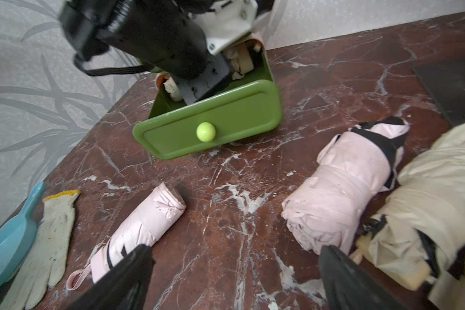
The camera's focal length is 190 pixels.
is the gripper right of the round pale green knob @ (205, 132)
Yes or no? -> Yes
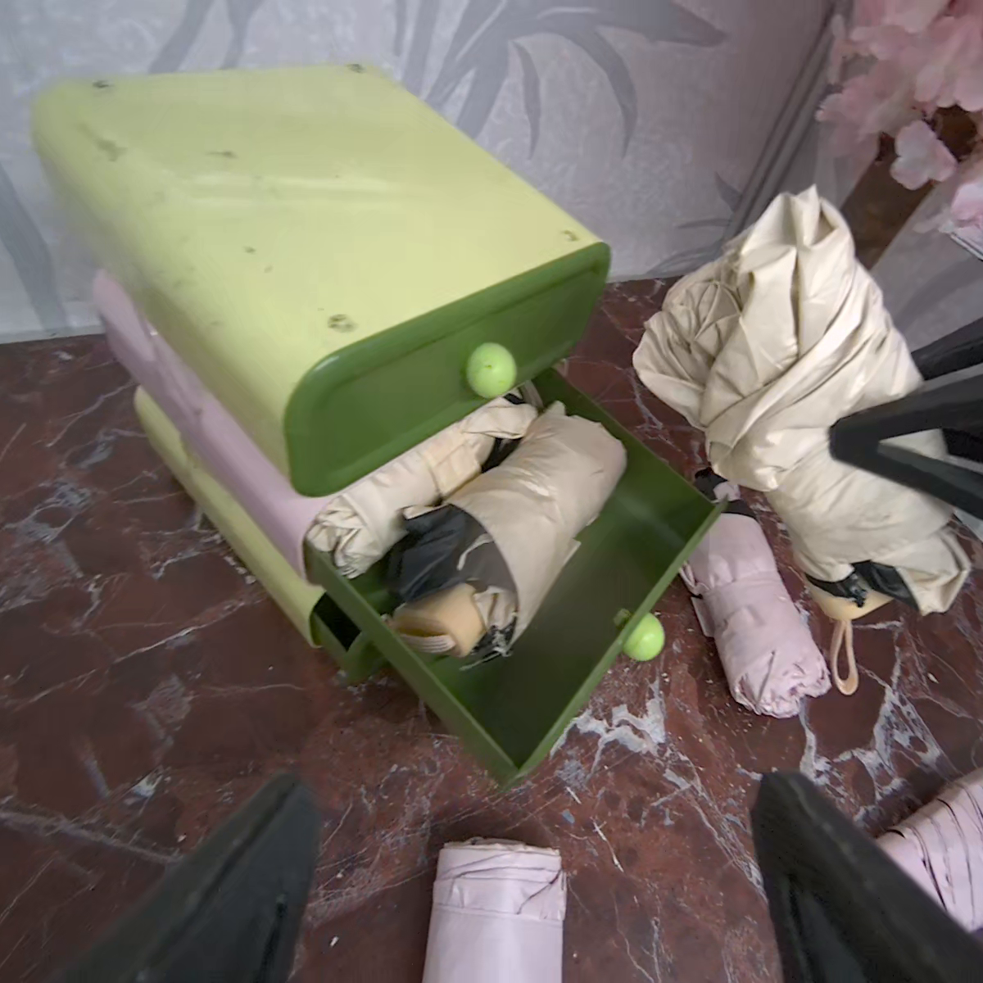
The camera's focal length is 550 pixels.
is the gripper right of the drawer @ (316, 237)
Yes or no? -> Yes
